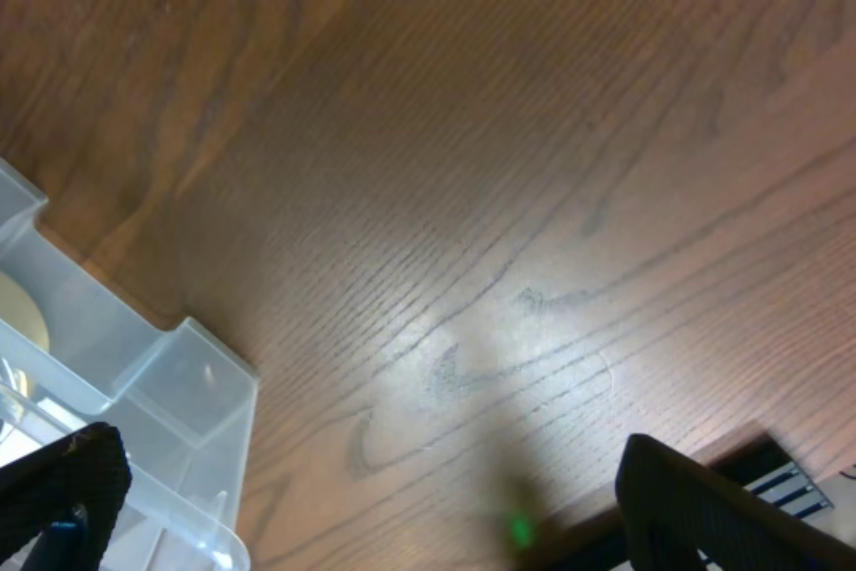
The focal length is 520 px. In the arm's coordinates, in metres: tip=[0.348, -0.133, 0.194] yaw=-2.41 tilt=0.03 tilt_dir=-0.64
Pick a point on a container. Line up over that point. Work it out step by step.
Container: at (61, 310)
Spot straight below the gripper: (369, 201)
Error right in the picture ≈ -0.191 m
Error up in the picture ≈ -0.070 m
Picture right, in the arm's axes = (cos(yaw), sin(yaw)) = (cos(-2.41), sin(-2.41)) = (-0.744, -0.668)
Picture up, in the arm's axes = (-sin(yaw), cos(yaw)) = (0.668, -0.744)
Move = error right × picture right + error up × picture up = -0.191 × (-0.744, -0.668) + (-0.070) × (0.668, -0.744) = (0.095, 0.180) m
Goal = tip + move = (0.348, -0.133) + (0.095, 0.180) = (0.443, 0.047) m
Distance to move = √(0.095² + 0.180²) = 0.204 m
Lined up before moving (within 0.02 m)? 0.204 ≥ 0.02, so no
